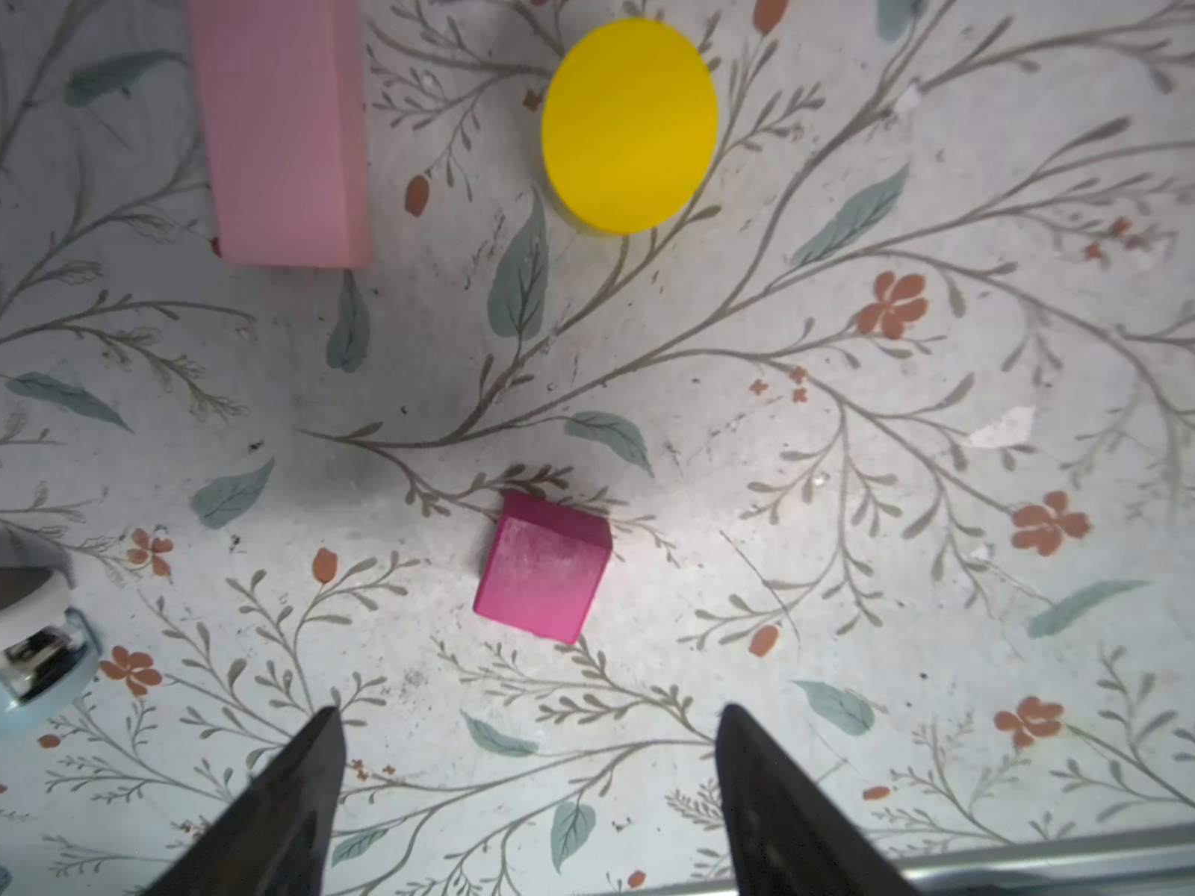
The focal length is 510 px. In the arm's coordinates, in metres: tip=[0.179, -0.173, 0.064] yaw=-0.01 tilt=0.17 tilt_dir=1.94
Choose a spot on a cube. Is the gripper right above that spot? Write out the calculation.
Cube: pixel (544, 569)
Going straight down, the gripper lands at: (534, 603)
Gap right in the image ≈ 0.003 m
Gap up in the image ≈ 0.010 m
Image right, in the arm's axes = (cos(yaw), sin(yaw)) = (cos(-0.01), sin(-0.01)) = (1.000, -0.010)
Image up, in the arm's axes = (-sin(yaw), cos(yaw)) = (0.010, 1.000)
Move = gap right × image right + gap up × image up = 0.003 × (1.000, -0.010) + 0.010 × (0.010, 1.000) = (0.003, 0.010) m
Goal = tip + move = (0.179, -0.173) + (0.003, 0.010) = (0.182, -0.163) m
Length of the move = √(0.003² + 0.010²) = 0.010 m
Lined up (within 0.02 m)? 0.010 < 0.02, so yes
